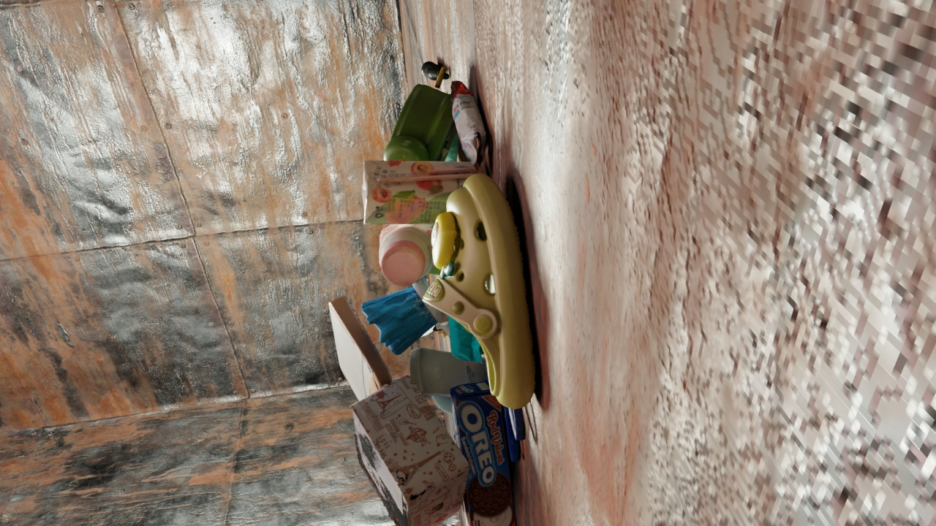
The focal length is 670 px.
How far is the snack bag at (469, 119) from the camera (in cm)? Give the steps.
Edges: (455, 80), (479, 167)
Physical size across the view ≈ 8.6 cm
Apparent size = sqrt((479 - 455)^2 + (167 - 80)^2) = 90 px
Depth = focal length * physical size / apparent size = 670 * 8.6 / 90 = 64.0 cm
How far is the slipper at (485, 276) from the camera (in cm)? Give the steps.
Edges: (476, 172), (505, 407)
Physical size across the view ≈ 18.7 cm
Apparent size = sqrt((505 - 476)^2 + (407 - 172)^2) = 237 px
Depth = focal length * physical size / apparent size = 670 * 18.7 / 237 = 52.9 cm
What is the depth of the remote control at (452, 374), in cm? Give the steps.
Edges: (409, 371), (486, 373)
Physical size across the view ≈ 9.7 cm
Apparent size = sqrt((486 - 409)^2 + (373 - 371)^2) = 77 px
Depth = focal length * physical size / apparent size = 670 * 9.7 / 77 = 84.4 cm
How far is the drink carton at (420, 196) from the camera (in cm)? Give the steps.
Edges: (363, 170), (477, 171)
Physical size across the view ≈ 11.1 cm
Apparent size = sqrt((477 - 363)^2 + (171 - 170)^2) = 114 px
Depth = focal length * physical size / apparent size = 670 * 11.1 / 114 = 65.2 cm
